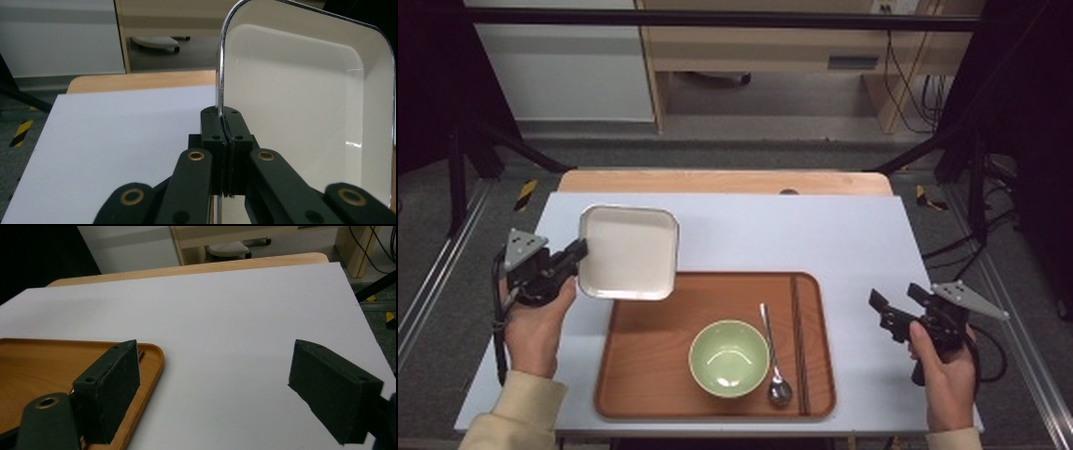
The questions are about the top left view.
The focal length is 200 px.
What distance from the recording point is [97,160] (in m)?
0.260

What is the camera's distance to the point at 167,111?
34.7 cm

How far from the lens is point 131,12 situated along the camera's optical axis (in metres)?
1.194

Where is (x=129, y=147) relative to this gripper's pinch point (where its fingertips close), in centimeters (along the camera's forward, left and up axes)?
(17.0, 10.6, -4.3)

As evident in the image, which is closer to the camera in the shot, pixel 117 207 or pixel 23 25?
pixel 117 207

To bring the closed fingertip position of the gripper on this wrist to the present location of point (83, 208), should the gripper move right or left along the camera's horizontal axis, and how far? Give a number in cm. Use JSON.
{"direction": "left", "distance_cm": 13.2}

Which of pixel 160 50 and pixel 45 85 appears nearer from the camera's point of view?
pixel 45 85

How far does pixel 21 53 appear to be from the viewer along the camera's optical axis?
114.2cm

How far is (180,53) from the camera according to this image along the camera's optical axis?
6.085 feet

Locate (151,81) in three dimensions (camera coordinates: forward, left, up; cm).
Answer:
(44.3, 10.0, 6.5)

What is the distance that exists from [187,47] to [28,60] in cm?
122.3

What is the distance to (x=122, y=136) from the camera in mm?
296

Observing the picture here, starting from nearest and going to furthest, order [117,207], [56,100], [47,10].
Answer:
[117,207]
[56,100]
[47,10]

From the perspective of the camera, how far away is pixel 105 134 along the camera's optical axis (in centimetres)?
29.5

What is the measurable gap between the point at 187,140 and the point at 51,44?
1256 millimetres

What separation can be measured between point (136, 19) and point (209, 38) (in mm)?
1126

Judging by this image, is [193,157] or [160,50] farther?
[160,50]

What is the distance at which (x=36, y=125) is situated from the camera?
1.077 metres

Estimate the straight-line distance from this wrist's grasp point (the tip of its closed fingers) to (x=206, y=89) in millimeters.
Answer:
300

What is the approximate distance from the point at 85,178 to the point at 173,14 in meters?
1.231

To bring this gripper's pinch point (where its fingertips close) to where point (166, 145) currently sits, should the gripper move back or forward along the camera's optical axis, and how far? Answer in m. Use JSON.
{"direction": "forward", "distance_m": 0.177}

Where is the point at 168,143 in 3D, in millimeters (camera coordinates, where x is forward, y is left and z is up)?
(294, 42, -46)

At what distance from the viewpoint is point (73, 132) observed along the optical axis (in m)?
0.291

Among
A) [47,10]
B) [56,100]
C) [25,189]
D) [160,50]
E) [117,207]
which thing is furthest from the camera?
[160,50]

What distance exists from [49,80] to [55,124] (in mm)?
1243

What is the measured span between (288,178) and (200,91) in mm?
349

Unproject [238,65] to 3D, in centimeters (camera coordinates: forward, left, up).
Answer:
(15.7, -3.2, 3.5)
